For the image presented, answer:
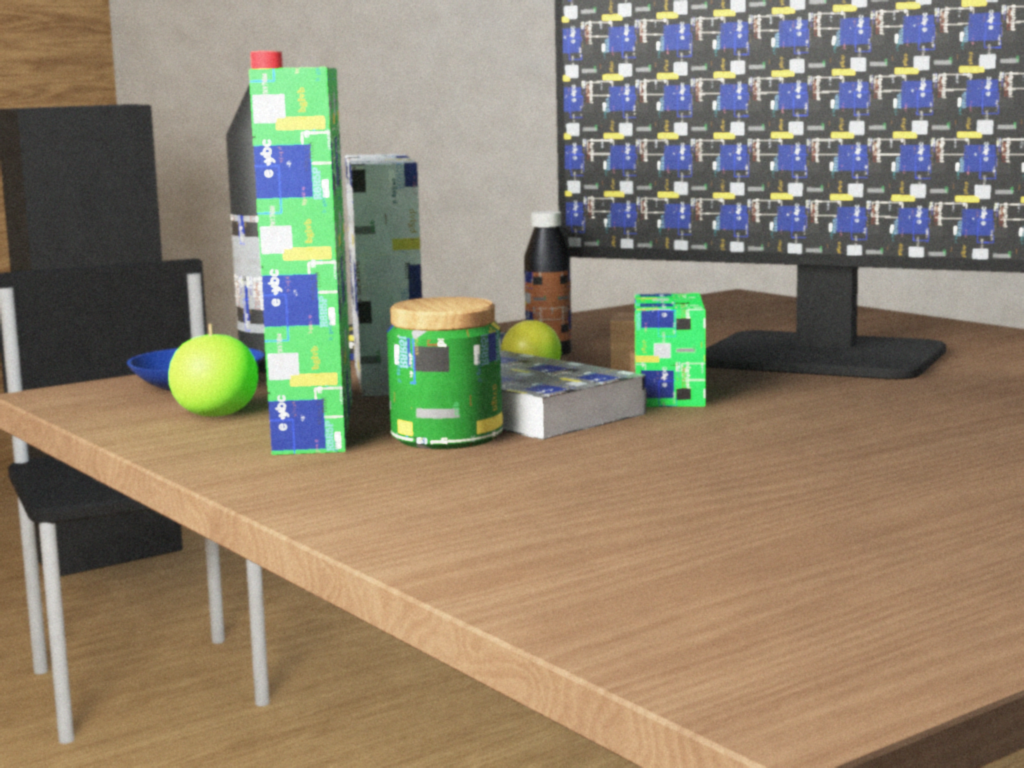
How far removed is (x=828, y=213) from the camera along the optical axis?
148.7 cm

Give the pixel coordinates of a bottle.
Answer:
[549, 277]

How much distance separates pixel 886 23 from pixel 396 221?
49.4 centimetres

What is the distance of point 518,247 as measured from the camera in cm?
487.1

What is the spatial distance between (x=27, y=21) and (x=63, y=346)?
6.879 feet

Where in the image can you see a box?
(381, 256)

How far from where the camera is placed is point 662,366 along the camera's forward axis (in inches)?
51.81

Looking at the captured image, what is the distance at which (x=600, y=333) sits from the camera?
169.5 cm

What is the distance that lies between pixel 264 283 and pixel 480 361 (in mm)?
175

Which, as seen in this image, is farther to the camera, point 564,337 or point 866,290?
point 866,290

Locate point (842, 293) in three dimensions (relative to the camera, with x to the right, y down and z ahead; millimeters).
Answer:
(325, -89, 1507)

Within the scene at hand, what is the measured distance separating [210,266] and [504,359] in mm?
4077

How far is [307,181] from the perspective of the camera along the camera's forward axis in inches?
45.27

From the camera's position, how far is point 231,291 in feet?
17.347

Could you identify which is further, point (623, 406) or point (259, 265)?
point (259, 265)

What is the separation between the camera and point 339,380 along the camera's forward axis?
1182 millimetres

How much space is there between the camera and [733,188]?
152.5 centimetres

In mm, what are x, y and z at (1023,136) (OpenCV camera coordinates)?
(465, -225, 1395)

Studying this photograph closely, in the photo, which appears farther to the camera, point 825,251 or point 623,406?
point 825,251
